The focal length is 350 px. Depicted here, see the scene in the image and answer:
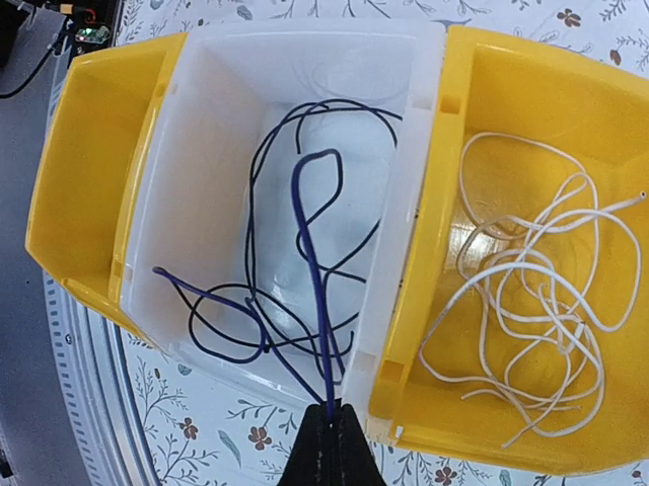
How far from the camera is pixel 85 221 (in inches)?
8.48

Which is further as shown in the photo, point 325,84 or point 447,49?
point 325,84

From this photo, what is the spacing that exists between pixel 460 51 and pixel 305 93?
101mm

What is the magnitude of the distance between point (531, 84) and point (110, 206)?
0.924 ft

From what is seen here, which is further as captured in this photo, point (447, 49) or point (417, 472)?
point (417, 472)

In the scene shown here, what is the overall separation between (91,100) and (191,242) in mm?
143

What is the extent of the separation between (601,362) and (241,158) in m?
0.22

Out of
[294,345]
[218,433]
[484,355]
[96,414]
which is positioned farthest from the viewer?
[96,414]

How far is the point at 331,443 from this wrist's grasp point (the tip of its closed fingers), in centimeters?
2.1

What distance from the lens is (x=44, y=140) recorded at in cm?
30.7

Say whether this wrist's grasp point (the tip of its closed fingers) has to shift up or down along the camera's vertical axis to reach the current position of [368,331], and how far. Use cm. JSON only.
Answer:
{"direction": "up", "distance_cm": 2.3}

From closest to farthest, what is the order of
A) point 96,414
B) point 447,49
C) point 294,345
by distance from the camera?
point 447,49
point 294,345
point 96,414

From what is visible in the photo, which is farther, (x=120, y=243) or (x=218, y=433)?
(x=218, y=433)

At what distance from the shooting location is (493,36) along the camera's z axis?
98mm

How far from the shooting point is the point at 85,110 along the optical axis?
19.2 centimetres

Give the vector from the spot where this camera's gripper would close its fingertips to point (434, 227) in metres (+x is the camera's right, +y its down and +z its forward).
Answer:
(0.032, -0.056, 0.010)

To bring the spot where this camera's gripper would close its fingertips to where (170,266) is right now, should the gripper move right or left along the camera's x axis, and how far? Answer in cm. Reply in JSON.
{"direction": "left", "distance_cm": 7.7}

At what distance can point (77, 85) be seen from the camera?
180 mm

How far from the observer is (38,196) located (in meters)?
0.17

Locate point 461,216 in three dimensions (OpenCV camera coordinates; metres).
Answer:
(0.070, -0.013, 0.170)

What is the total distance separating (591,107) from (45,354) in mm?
500

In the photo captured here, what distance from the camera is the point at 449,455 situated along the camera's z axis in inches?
5.11

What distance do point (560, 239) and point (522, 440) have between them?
0.10 metres

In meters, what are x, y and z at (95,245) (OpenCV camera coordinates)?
(-0.179, 0.004, 0.228)

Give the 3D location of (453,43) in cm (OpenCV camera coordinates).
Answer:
(4.5, -7.0, 10.3)

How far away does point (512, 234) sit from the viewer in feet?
0.53

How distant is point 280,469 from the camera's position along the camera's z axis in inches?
7.82
